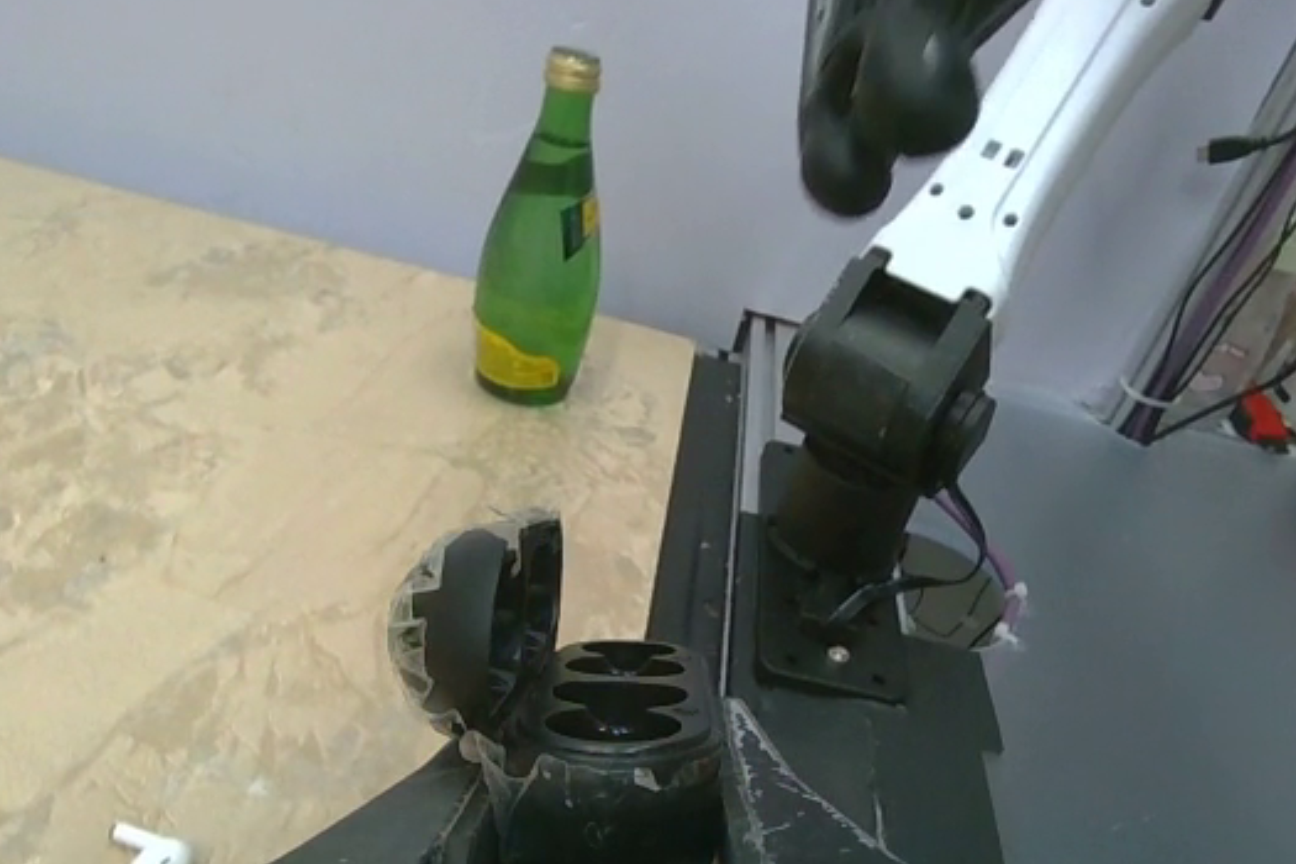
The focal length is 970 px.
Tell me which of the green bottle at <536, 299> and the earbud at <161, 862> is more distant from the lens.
The green bottle.

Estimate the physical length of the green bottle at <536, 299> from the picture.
~18.4cm.

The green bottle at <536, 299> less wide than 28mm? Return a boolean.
False

